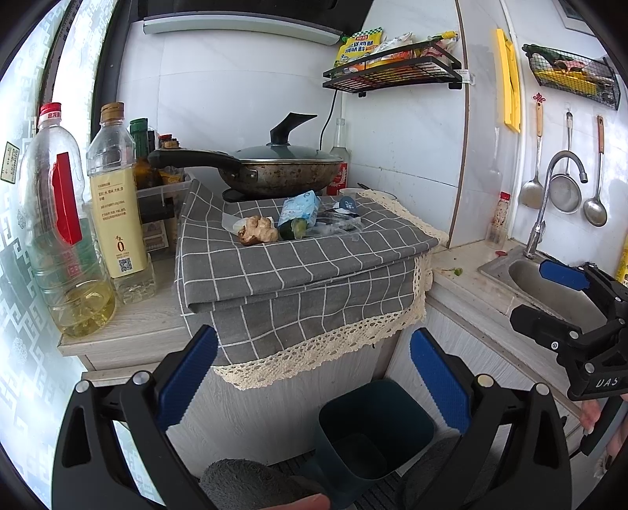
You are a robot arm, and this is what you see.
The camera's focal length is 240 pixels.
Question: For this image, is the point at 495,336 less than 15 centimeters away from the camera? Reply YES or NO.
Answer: NO.

